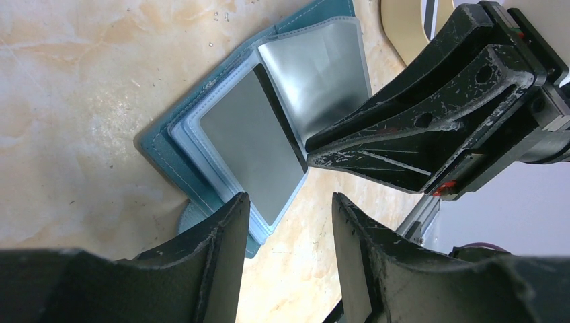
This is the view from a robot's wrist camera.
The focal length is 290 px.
### what depth is the point at (250, 115) at
(in m)
0.161

### Taking depth into account, what's the distance between the point at (428, 257) and the point at (425, 14)? (in m)
0.317

### Give me the range from the camera to the point at (105, 77). (in m)
0.111

### Guess how far the point at (425, 14) is from the lens. (in m)
0.306

### Does the point at (65, 217) sit beyond the 0.2 m mark from the camera?
No

### Estimate the distance between the camera and the point at (404, 142). (in m)
0.171

